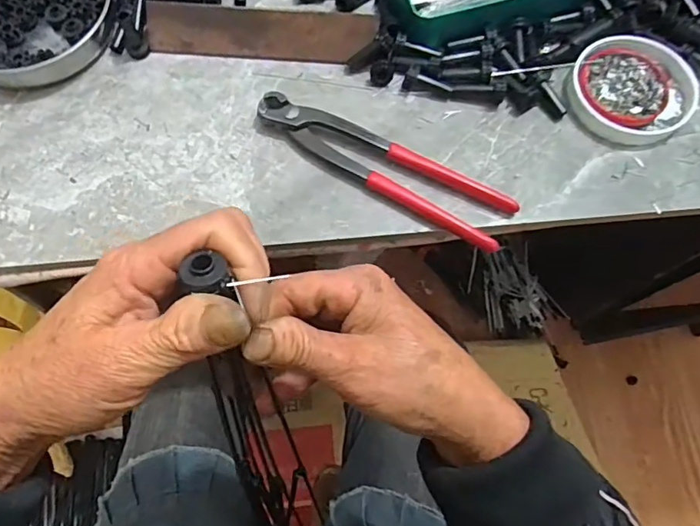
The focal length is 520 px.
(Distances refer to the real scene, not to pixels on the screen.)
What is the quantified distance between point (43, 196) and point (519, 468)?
0.359m

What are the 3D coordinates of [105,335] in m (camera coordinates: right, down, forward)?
(-0.093, 0.028, 0.188)

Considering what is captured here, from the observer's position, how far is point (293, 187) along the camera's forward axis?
14.98 inches

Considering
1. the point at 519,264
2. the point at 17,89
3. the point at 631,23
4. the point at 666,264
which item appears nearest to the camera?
the point at 17,89

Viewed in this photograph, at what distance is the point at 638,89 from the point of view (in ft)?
1.408

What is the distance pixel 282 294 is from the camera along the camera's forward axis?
0.242m

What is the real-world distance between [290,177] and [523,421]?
23.2cm

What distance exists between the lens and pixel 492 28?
436 millimetres

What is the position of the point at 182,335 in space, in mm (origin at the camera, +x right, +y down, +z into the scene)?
(-62, 27, 186)

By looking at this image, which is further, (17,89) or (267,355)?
(17,89)

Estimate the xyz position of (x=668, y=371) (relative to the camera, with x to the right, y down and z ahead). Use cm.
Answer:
(73.8, 25.5, 126.5)

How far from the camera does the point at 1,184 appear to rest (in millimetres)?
366

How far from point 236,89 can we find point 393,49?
12.9 cm

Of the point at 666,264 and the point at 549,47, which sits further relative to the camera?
the point at 666,264

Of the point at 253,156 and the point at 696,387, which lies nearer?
the point at 253,156

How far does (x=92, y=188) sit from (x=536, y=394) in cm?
102.6

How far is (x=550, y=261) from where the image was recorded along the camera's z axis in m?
1.089

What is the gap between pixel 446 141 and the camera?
1.332 feet

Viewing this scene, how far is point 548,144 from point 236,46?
258mm

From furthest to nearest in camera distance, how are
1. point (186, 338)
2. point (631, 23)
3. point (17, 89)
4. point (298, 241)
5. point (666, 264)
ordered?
point (666, 264) → point (631, 23) → point (17, 89) → point (298, 241) → point (186, 338)

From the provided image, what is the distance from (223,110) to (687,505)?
1.244 meters

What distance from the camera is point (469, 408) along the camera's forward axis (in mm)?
234

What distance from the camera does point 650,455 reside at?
1158 millimetres
